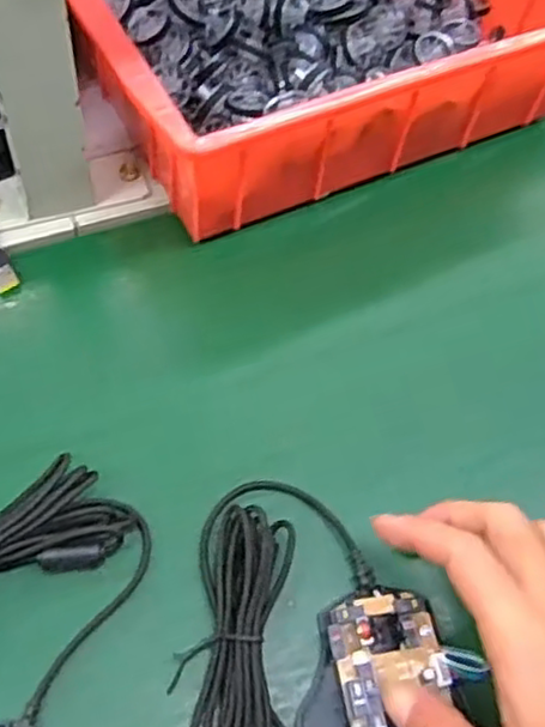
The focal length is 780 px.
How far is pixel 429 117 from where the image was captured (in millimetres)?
452

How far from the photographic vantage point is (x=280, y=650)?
1.146 feet

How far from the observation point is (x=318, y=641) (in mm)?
353

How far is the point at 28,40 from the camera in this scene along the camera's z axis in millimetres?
340

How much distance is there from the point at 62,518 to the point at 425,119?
297 millimetres

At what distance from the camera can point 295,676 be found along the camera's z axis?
13.56 inches

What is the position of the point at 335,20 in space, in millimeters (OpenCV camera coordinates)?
(38, -206, 456)

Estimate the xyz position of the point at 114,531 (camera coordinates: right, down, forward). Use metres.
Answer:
(-0.071, 0.073, 0.352)

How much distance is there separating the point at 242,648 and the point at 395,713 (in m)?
0.07

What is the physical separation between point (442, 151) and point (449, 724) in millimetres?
329

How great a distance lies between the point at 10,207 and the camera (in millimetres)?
444

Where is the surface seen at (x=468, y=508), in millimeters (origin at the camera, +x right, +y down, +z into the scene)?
(86, 62, 353)

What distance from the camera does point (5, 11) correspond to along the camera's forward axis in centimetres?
32.2

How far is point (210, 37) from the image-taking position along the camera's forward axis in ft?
1.51

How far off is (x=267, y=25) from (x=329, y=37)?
0.123ft

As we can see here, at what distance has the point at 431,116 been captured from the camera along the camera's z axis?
452 millimetres
